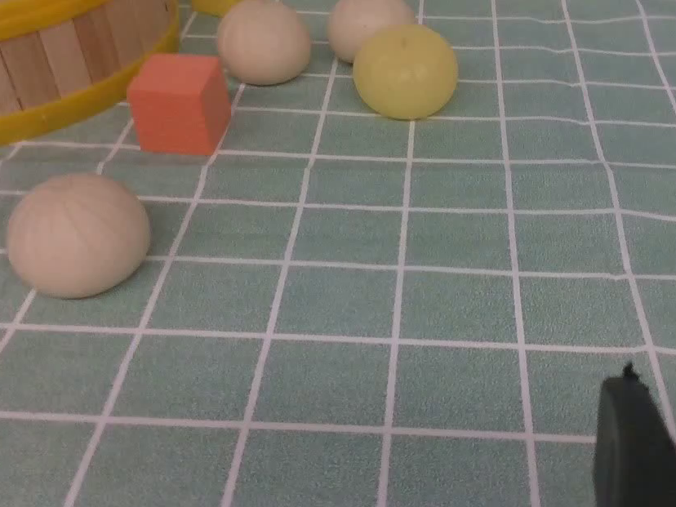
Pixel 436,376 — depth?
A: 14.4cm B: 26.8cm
B: 26.8cm
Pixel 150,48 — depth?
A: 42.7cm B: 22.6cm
A: 42.7cm
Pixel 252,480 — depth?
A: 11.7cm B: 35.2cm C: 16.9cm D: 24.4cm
D: 24.4cm
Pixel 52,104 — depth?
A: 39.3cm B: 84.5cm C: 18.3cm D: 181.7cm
A: 39.3cm
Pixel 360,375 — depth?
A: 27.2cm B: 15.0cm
A: 27.2cm
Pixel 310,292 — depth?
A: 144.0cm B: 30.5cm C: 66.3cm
B: 30.5cm
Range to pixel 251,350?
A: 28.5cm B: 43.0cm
A: 28.5cm
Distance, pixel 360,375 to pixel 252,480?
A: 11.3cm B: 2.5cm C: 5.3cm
C: 5.3cm
